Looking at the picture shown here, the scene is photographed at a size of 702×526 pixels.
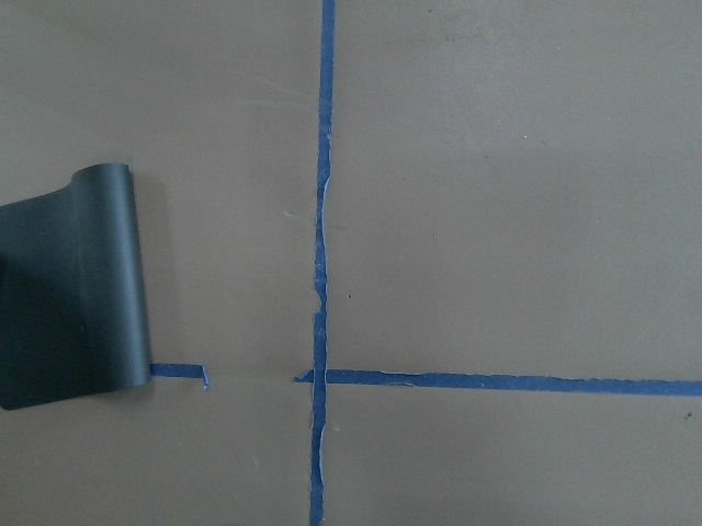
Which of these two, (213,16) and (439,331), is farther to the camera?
(213,16)

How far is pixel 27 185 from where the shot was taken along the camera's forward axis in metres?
0.417

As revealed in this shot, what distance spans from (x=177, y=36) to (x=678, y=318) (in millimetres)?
420

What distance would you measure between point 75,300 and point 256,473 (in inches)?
7.68

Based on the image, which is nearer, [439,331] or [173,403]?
[439,331]

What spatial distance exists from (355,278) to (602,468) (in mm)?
207

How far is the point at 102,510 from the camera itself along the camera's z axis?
38.8 cm

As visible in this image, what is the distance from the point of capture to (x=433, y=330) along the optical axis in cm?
35.6

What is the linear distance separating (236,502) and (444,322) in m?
0.202

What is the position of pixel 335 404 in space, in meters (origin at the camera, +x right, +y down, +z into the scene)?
(-0.012, 0.103, 0.364)

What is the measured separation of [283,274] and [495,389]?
0.559 ft

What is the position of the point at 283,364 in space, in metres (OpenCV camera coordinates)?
(-0.050, 0.076, 0.372)

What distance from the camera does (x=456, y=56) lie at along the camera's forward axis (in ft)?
1.198

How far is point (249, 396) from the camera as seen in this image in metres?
0.375

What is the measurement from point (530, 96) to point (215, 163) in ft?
0.774

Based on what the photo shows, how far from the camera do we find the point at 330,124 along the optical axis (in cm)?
37.7

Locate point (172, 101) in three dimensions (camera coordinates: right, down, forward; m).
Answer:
(-0.142, -0.126, 0.400)

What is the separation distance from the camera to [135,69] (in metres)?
0.407

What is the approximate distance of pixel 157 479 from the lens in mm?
383

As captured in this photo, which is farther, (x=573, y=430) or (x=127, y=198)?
(x=127, y=198)

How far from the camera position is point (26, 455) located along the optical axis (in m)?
0.402
